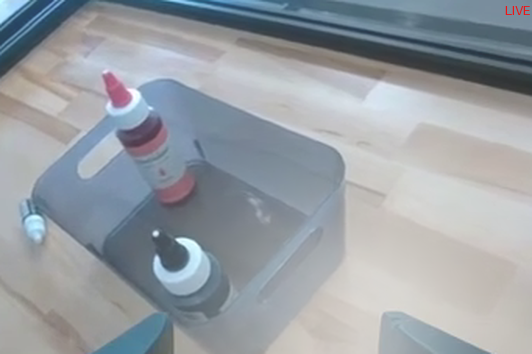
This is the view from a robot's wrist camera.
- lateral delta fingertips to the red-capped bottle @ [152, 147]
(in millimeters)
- Left 76 mm.
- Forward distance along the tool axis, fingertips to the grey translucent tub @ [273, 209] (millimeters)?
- 282 mm.
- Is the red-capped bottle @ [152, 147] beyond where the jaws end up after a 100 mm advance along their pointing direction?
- Yep.
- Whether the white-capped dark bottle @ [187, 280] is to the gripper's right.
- Nope.
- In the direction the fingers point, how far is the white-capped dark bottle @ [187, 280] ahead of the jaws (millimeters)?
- 143 mm.
